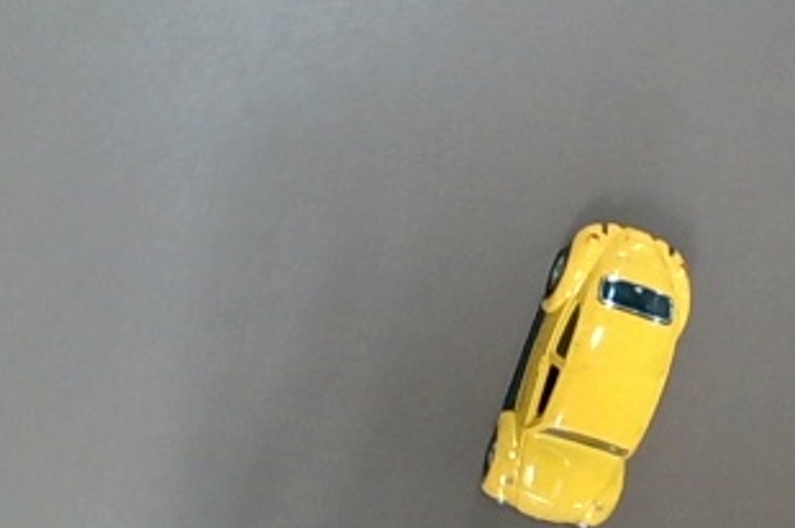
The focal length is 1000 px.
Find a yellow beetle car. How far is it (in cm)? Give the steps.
Position in the image: (588, 383)
Edge pixels: (539, 520), (641, 232)
Apparent size = √((641 − 539)² + (520 − 232)²) = 306 px
True size ≈ 10.6 cm
Distance = focal length × true size / apparent size = 1000 × 10.6 / 306 = 34.6 cm
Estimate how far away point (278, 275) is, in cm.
34.0
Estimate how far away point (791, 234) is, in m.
0.35
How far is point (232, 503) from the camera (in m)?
0.35
